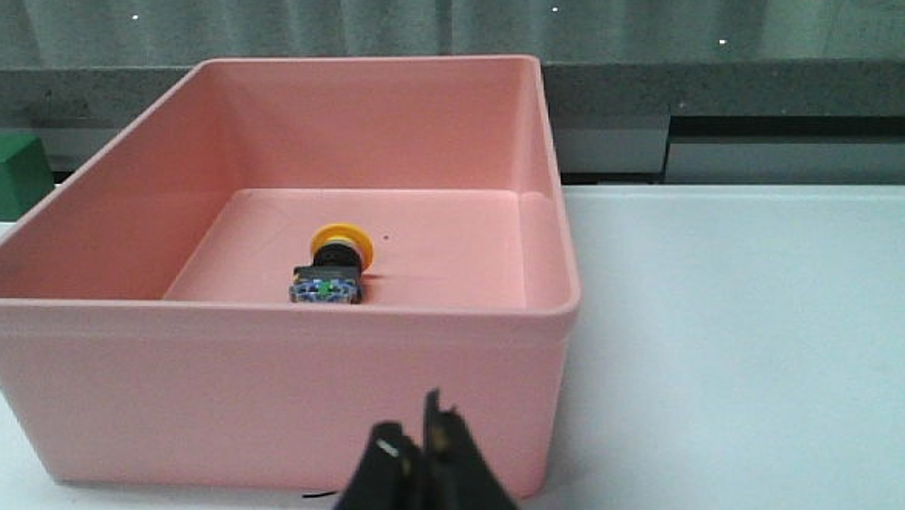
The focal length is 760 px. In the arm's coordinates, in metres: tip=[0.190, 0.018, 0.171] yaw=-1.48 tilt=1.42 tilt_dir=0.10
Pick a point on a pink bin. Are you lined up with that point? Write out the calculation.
Pink bin: pixel (272, 365)
Spot straight below the gripper: below the picture
Error right in the picture: about -0.060 m
Error up in the picture: about 0.152 m
Picture right, in the arm's axes = (cos(yaw), sin(yaw)) = (cos(-1.48), sin(-1.48)) = (0.091, -0.996)
Picture up, in the arm's axes = (-sin(yaw), cos(yaw)) = (0.996, 0.091)
Move = error right * picture right + error up * picture up = -0.060 * (0.091, -0.996) + 0.152 * (0.996, 0.091) = (0.146, 0.074) m
Goal = tip + move = (0.190, 0.018) + (0.146, 0.074) = (0.336, 0.092) m
Distance to move = sqrt(0.146^2 + 0.074^2) = 0.164 m
Lined up (within 0.02 m)? 0.164 >= 0.02, so no
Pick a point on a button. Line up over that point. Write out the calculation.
Button: pixel (331, 266)
Spot straight below the gripper: below the picture
Error right in the picture: about -0.055 m
Error up in the picture: about 0.294 m
Picture right, in the arm's axes = (cos(yaw), sin(yaw)) = (cos(-1.48), sin(-1.48)) = (0.091, -0.996)
Picture up, in the arm's axes = (-sin(yaw), cos(yaw)) = (0.996, 0.091)
Move = error right * picture right + error up * picture up = -0.055 * (0.091, -0.996) + 0.294 * (0.996, 0.091) = (0.288, 0.082) m
Goal = tip + move = (0.190, 0.018) + (0.288, 0.082) = (0.478, 0.100) m
Distance to move = sqrt(0.288^2 + 0.082^2) = 0.299 m
Lined up to begin with (within 0.02 m)? 0.299 >= 0.02, so no
